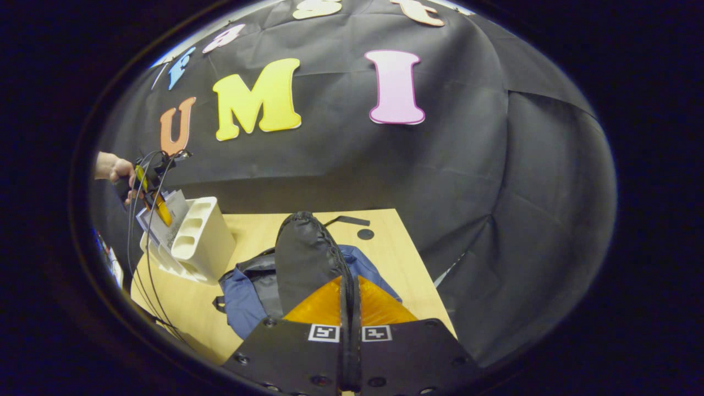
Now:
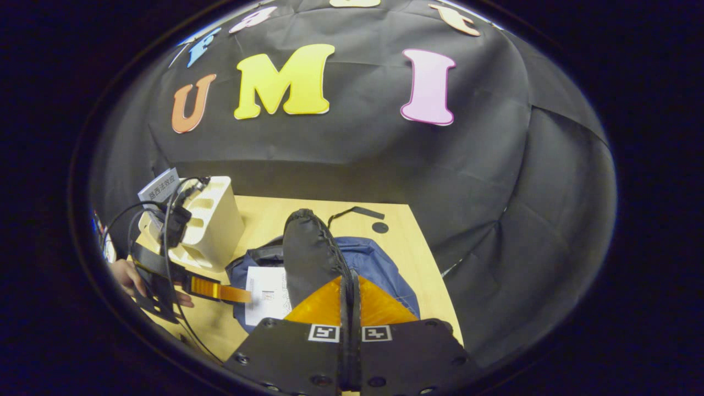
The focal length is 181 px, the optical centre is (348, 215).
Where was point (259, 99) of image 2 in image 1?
[237, 119]
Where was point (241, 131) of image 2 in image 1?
[224, 152]
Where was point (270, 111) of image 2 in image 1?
[248, 130]
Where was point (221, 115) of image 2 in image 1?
[205, 138]
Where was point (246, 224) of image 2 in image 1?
[237, 240]
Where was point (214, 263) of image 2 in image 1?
[208, 276]
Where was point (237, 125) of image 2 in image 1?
[219, 147]
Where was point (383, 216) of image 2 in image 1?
[368, 223]
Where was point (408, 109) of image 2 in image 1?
[377, 112]
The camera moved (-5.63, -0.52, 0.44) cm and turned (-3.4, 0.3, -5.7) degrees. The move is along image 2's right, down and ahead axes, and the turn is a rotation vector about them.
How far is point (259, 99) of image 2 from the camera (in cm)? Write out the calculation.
Same point in image 1: (237, 119)
Lens distortion: too large to triangulate
Estimated depth ~ 43.4 cm
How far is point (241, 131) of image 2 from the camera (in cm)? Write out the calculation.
Same point in image 1: (224, 152)
Lens distortion: too large to triangulate
Estimated depth ~ 50.7 cm
